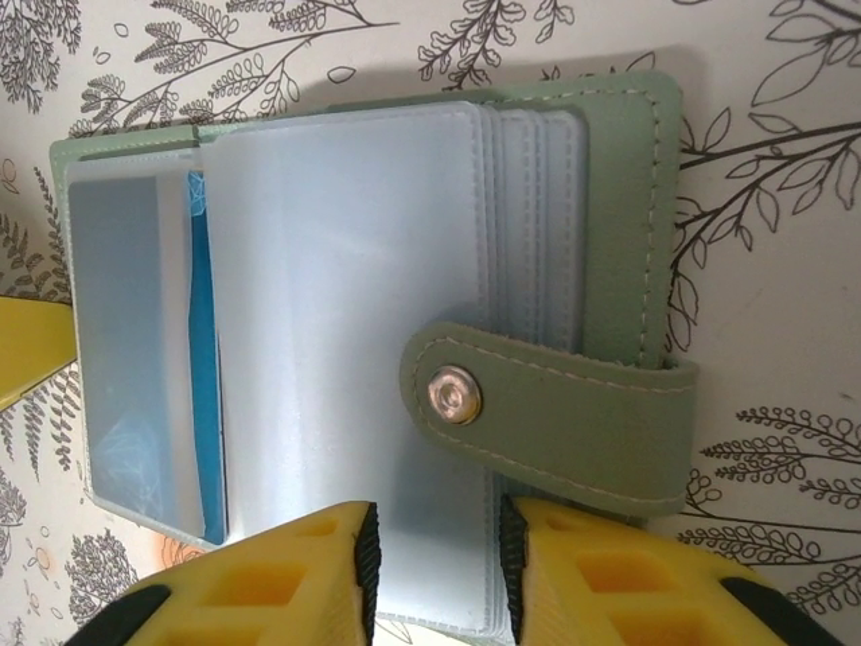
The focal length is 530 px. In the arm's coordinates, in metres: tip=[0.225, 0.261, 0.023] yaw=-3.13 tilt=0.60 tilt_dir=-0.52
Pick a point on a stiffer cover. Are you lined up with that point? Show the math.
Stiffer cover: pixel (619, 202)
Spot straight below the gripper: (446, 517)
Error right in the image ≈ 0.028 m
Error up in the image ≈ 0.055 m
Image right, in the arm's axes = (cos(yaw), sin(yaw)) = (cos(-3.13), sin(-3.13)) = (-1.000, -0.012)
Image up, in the arm's axes = (-sin(yaw), cos(yaw)) = (0.012, -1.000)
Move = error right × image right + error up × image up = 0.028 × (-1.000, -0.012) + 0.055 × (0.012, -1.000) = (-0.027, -0.055) m
Goal = tip + move = (0.225, 0.261) + (-0.027, -0.055) = (0.198, 0.206) m
Length of the move = √((-0.027)² + (-0.055)²) = 0.061 m
Lined up (within 0.02 m)? 0.061 ≥ 0.02, so no
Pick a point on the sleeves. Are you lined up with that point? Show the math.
Sleeves: pixel (338, 269)
Spot straight below the gripper: (446, 517)
Error right in the image ≈ -0.018 m
Error up in the image ≈ 0.044 m
Image right, in the arm's axes = (cos(yaw), sin(yaw)) = (cos(-3.13), sin(-3.13)) = (-1.000, -0.012)
Image up, in the arm's axes = (-sin(yaw), cos(yaw)) = (0.012, -1.000)
Move = error right × image right + error up × image up = -0.018 × (-1.000, -0.012) + 0.044 × (0.012, -1.000) = (0.019, -0.044) m
Goal = tip + move = (0.225, 0.261) + (0.019, -0.044) = (0.244, 0.217) m
Length of the move = √(0.019² + (-0.044)²) = 0.048 m
Lined up (within 0.02 m)? 0.048 ≥ 0.02, so no
